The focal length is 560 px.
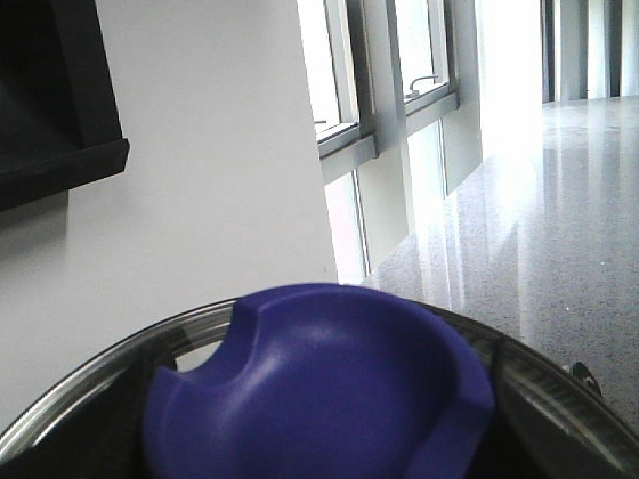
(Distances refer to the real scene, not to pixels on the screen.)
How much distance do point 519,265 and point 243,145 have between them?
48.7cm

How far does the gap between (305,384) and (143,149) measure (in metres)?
0.447

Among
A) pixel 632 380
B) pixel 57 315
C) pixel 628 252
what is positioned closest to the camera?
pixel 57 315

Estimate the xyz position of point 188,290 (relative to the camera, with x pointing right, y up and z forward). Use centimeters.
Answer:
(-13.1, -5.1, 56.3)

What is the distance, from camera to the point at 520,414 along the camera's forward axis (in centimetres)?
8.4

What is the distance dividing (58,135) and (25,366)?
17.4 centimetres

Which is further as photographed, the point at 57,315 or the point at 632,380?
the point at 632,380

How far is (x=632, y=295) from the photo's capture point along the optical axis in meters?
0.737

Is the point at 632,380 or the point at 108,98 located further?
the point at 632,380

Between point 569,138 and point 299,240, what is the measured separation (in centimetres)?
117.7

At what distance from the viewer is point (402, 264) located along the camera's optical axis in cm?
93.8

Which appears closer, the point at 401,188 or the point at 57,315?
the point at 57,315

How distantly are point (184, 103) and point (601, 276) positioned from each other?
61.4cm

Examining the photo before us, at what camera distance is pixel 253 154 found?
0.637m

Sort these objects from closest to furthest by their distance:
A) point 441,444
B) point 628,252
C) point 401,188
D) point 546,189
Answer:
1. point 441,444
2. point 628,252
3. point 546,189
4. point 401,188

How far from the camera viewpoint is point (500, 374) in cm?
9.4

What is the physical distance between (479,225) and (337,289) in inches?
39.15

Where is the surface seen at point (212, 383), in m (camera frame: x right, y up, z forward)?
(-0.018, -0.024, 0.095)

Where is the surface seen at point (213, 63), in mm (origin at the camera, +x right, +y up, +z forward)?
(-107, 179, 567)

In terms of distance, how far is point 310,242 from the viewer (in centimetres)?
76.2

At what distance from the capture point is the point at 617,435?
0.529 feet

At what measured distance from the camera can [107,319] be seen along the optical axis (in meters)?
0.480

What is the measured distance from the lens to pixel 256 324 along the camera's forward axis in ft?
0.339
